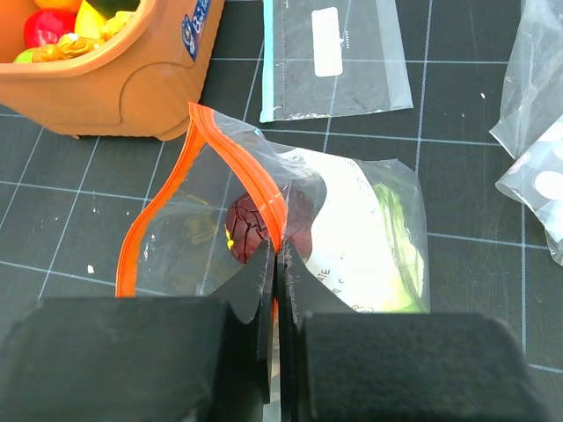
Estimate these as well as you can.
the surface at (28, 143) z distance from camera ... 0.50 m
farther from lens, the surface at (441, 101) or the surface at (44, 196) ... The surface at (44, 196)
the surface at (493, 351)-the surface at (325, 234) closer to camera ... The surface at (493, 351)
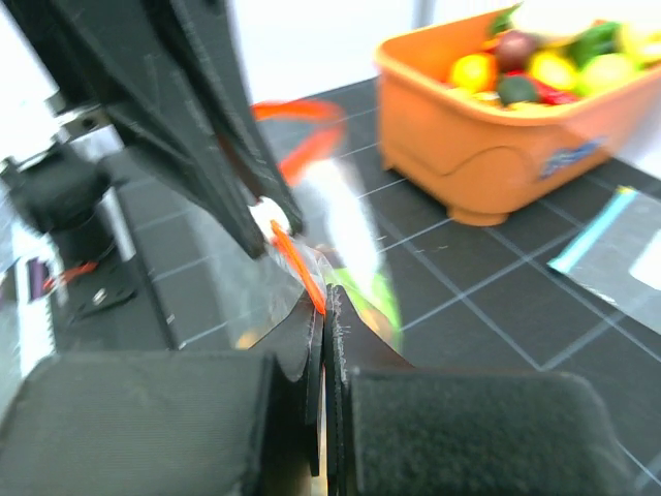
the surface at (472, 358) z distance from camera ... 0.40 m
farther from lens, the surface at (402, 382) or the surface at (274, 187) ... The surface at (274, 187)
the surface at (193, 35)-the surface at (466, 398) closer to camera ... The surface at (466, 398)
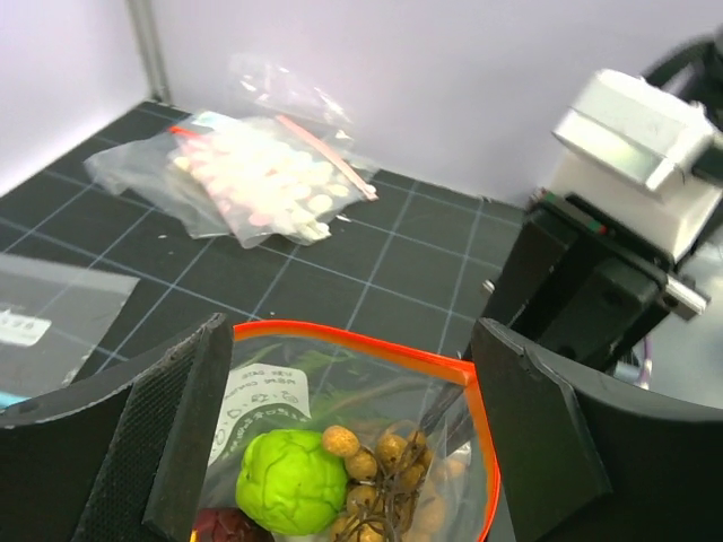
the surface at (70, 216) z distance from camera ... 0.59 m
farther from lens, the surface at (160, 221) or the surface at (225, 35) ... The surface at (225, 35)
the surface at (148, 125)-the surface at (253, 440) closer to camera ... The surface at (253, 440)
